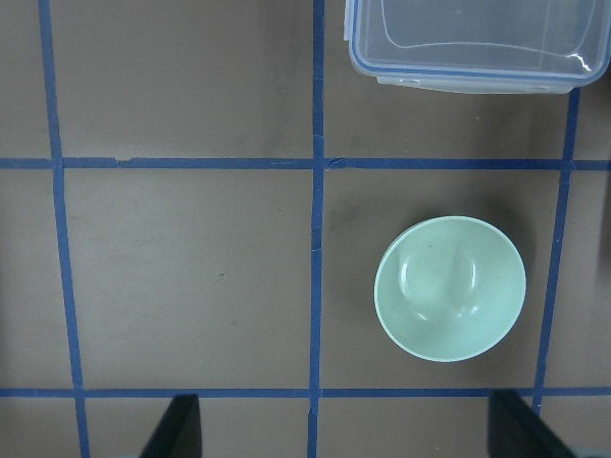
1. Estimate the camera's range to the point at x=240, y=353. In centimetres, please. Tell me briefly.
I'd estimate 48.6 cm.
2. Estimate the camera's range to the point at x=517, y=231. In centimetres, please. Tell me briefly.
I'd estimate 46.3 cm.
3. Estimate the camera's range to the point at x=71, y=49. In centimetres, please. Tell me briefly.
I'd estimate 42.2 cm.
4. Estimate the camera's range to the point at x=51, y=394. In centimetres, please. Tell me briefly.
I'd estimate 49.2 cm.
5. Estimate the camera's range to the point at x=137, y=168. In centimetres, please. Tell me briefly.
I'd estimate 44.5 cm.
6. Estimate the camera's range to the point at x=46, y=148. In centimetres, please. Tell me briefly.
I'd estimate 44.0 cm.
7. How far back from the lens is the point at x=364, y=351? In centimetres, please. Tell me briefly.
The camera is 48.8 cm from the point at x=364, y=351.
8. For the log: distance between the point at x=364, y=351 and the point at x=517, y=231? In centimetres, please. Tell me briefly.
~19.4 cm
